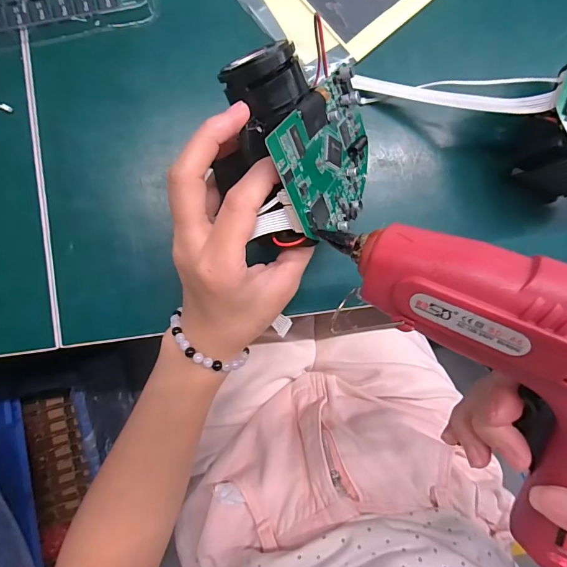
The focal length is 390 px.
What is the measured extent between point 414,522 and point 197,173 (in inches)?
11.20

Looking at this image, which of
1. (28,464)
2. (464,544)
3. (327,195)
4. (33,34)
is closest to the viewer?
(327,195)

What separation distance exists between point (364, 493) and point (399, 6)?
1.185 feet

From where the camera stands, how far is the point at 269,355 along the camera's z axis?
0.389 metres

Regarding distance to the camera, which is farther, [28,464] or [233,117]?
[28,464]

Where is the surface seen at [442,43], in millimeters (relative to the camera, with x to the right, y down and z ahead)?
(113, -173, 269)

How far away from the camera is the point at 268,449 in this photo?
34.8 centimetres

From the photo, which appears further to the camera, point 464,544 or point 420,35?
point 464,544

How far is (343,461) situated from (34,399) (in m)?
0.655

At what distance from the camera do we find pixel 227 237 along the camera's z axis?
6.84 inches

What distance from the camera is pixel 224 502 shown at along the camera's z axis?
13.12 inches

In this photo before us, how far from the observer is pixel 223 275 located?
7.04 inches

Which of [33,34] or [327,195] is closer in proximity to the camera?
[327,195]

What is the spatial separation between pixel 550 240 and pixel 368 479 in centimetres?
22.5

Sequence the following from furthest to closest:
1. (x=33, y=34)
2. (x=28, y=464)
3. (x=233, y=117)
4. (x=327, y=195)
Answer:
(x=28, y=464) > (x=33, y=34) > (x=327, y=195) > (x=233, y=117)

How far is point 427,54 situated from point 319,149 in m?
0.153

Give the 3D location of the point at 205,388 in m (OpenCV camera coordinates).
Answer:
(-0.046, 0.059, 0.231)

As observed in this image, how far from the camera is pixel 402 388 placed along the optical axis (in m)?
0.398

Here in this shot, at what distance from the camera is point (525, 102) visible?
22.5 cm

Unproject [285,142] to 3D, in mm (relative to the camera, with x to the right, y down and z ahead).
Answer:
(0, -62, 163)

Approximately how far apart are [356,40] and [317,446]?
1.022 ft

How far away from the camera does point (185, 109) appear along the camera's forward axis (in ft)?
0.840

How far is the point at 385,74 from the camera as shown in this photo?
26.6 centimetres
